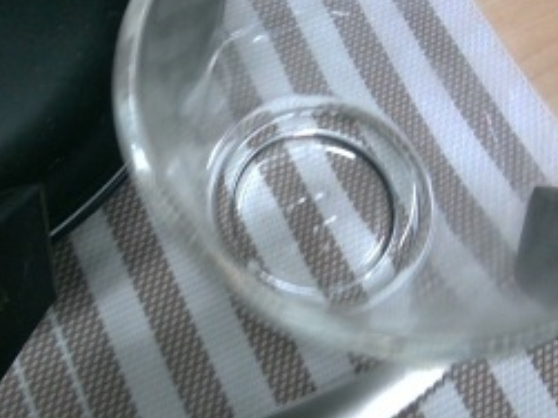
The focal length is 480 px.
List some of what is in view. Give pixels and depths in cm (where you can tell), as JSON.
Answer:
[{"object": "striped placemat", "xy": [138, 365], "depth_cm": 12.9}, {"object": "clear empty glass", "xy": [439, 23]}]

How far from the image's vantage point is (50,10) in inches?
5.72

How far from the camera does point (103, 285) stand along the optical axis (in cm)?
13.3

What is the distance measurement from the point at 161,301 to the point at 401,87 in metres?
0.099

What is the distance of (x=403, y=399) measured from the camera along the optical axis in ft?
0.435

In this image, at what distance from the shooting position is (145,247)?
13.6cm

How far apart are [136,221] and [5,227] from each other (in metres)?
0.068

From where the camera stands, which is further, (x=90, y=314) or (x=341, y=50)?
(x=341, y=50)

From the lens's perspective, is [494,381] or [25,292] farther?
[494,381]

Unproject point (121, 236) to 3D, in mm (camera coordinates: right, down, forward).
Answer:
(-46, 8, 136)

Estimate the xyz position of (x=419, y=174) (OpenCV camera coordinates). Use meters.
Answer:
(0.042, -0.011, 0.149)

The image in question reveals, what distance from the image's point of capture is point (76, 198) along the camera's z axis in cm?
11.4

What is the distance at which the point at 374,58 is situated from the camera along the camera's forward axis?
0.157 m

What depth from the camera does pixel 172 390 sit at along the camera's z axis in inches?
5.05

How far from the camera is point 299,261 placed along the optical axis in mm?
140

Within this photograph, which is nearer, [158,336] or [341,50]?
[158,336]

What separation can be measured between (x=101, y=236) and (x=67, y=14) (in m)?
0.072

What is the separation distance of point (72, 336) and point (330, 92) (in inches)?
4.13
